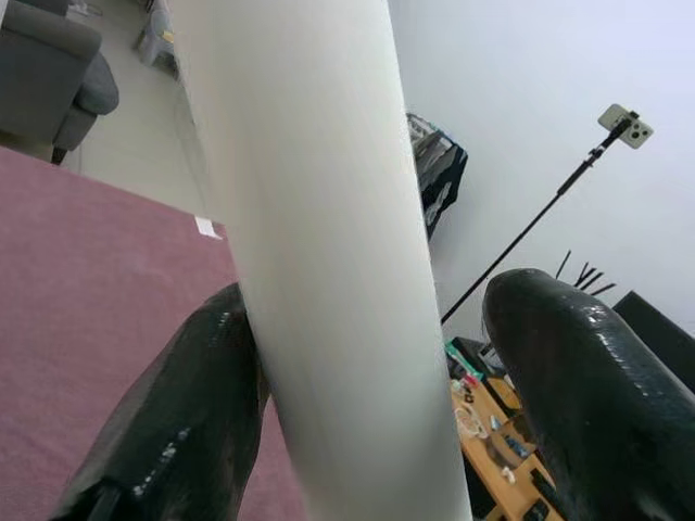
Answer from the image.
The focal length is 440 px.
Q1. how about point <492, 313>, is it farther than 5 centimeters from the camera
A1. yes

